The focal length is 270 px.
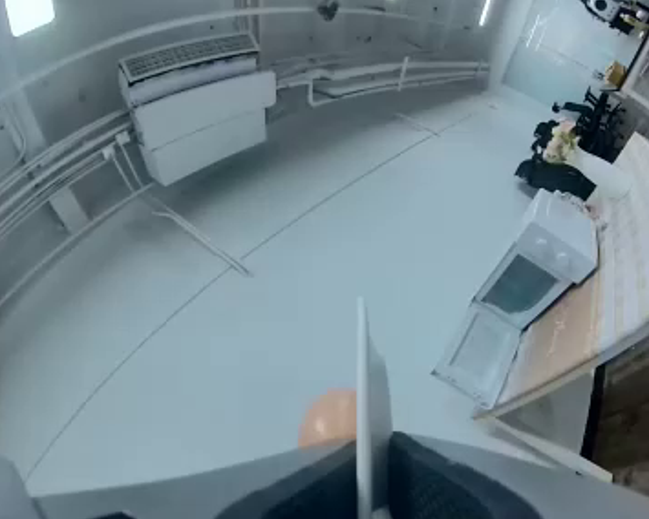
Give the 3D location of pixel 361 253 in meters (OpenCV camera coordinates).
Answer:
(0.208, -0.040, 1.593)

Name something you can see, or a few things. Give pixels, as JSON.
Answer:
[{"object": "food", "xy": [324, 413]}, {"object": "plate", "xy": [364, 386]}]

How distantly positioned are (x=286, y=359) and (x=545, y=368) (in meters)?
0.994

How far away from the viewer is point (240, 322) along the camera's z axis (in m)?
1.294

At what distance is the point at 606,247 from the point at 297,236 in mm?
1494

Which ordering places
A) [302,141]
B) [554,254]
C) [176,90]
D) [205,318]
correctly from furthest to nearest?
[302,141]
[176,90]
[205,318]
[554,254]

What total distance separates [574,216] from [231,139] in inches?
80.40

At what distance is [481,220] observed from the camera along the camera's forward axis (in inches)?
73.01

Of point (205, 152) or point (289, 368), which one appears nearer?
point (289, 368)

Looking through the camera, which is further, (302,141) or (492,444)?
(302,141)

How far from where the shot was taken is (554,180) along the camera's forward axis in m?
1.995

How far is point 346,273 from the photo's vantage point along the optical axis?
4.895 feet

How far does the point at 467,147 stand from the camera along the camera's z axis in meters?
2.725

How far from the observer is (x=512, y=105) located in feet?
14.561

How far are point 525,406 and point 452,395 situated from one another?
1.270ft

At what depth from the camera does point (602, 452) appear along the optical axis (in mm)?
683

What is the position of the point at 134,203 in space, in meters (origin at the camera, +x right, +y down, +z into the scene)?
(-1.416, -0.439, 1.950)

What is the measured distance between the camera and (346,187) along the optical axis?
2.049m
